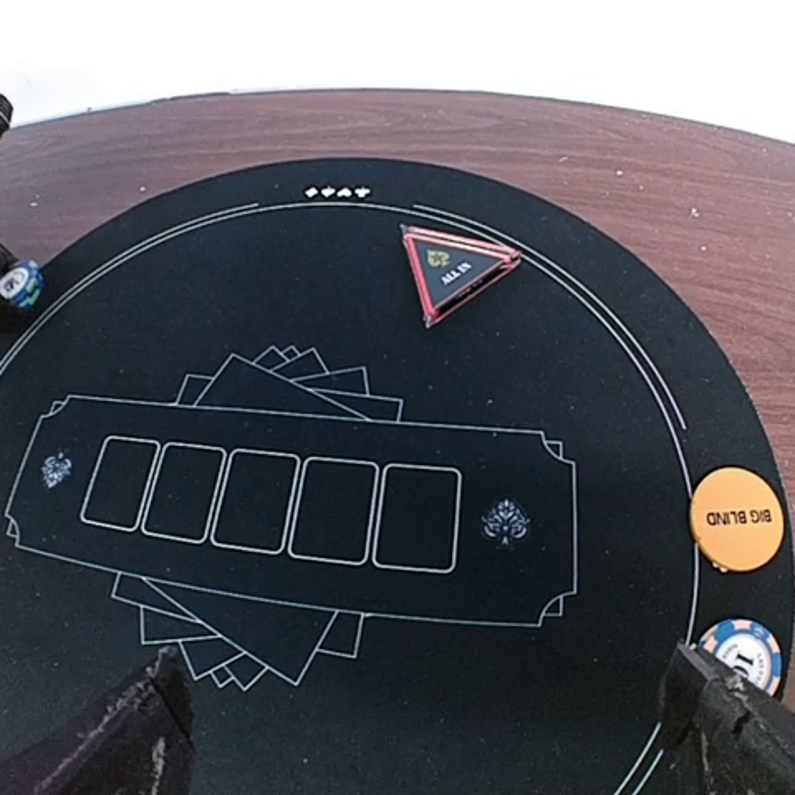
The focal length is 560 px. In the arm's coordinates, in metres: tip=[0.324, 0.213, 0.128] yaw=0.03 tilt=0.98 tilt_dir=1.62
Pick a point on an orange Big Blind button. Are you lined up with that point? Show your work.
Orange Big Blind button: at (736, 512)
Spot straight below the gripper: (440, 704)
Gap right in the image ≈ 0.134 m
Gap up in the image ≈ 0.070 m
Image right, in the arm's axes = (cos(yaw), sin(yaw)) = (cos(0.03), sin(0.03)) = (1.000, 0.030)
Image up, in the arm's axes = (-sin(yaw), cos(yaw)) = (-0.030, 1.000)
Move = gap right × image right + gap up × image up = 0.134 × (1.000, 0.030) + 0.070 × (-0.030, 1.000) = (0.132, 0.074) m
New position = tip + move = (0.324, 0.213) + (0.132, 0.074) = (0.456, 0.287) m
Length of the move = √(0.132² + 0.074²) = 0.151 m
Lined up (within 0.02 m)? 0.151 ≥ 0.02, so no
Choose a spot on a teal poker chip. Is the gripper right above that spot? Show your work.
Teal poker chip: at (742, 645)
Spot straight below the gripper: (440, 704)
Gap right in the image ≈ 0.124 m
Gap up in the image ≈ 0.010 m
Image right, in the arm's axes = (cos(yaw), sin(yaw)) = (cos(0.03), sin(0.03)) = (1.000, 0.030)
Image up, in the arm's axes = (-sin(yaw), cos(yaw)) = (-0.030, 1.000)
Move = gap right × image right + gap up × image up = 0.124 × (1.000, 0.030) + 0.010 × (-0.030, 1.000) = (0.124, 0.014) m
New position = tip + move = (0.324, 0.213) + (0.124, 0.014) = (0.448, 0.227) m
Length of the move = √(0.124² + 0.014²) = 0.125 m
Lined up (within 0.02 m)? 0.125 ≥ 0.02, so no
